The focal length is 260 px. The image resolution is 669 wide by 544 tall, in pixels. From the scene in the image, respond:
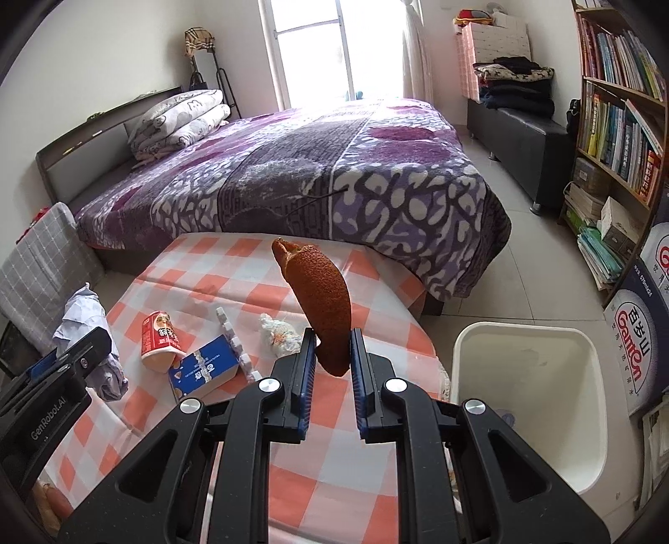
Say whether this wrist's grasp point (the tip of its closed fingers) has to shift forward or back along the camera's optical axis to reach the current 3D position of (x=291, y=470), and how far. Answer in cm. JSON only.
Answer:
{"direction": "forward", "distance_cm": 6.0}

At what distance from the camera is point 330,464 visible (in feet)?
0.626

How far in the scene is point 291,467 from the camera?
0.628 feet

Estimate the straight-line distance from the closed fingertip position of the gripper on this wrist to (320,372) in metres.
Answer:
0.155

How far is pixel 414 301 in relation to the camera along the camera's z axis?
468mm

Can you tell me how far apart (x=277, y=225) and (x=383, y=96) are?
2.237 metres

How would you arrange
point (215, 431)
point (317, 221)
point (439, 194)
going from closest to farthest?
point (215, 431) → point (439, 194) → point (317, 221)

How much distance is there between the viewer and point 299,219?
0.472 meters

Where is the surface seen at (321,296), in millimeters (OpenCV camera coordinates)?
(-6, 10, 116)

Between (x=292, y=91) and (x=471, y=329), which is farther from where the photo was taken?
(x=292, y=91)

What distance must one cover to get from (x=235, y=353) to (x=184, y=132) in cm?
164.0

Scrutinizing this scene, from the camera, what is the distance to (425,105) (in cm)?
114.5

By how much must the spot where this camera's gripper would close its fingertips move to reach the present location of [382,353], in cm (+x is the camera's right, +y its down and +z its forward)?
(5.3, 5.3, 14.8)

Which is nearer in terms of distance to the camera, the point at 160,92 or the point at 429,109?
the point at 429,109

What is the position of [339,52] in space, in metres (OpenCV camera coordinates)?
(0.043, -2.040, 1.734)

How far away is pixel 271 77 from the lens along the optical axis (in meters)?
1.938

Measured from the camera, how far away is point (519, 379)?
12.35 inches

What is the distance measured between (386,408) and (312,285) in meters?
0.065

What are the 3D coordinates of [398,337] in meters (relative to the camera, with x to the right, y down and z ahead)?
(0.079, 0.078, 0.305)

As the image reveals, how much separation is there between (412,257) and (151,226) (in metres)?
0.711

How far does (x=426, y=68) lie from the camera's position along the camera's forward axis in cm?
152.1

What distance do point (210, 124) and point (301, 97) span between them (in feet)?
3.732

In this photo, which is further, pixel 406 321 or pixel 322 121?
pixel 322 121

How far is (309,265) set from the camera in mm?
122

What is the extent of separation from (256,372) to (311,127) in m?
0.805

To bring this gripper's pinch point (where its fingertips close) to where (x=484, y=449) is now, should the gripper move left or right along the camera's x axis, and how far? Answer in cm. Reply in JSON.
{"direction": "right", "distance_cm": 3.7}

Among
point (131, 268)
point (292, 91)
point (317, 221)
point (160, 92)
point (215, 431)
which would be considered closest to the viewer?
point (215, 431)
